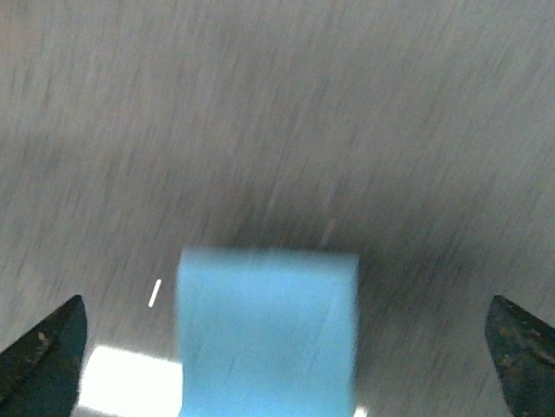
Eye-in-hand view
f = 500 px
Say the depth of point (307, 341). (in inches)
about 5.9 inches

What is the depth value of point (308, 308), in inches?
about 6.0 inches

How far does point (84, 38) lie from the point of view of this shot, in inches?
about 10.0 inches

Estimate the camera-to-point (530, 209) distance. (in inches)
about 9.9 inches

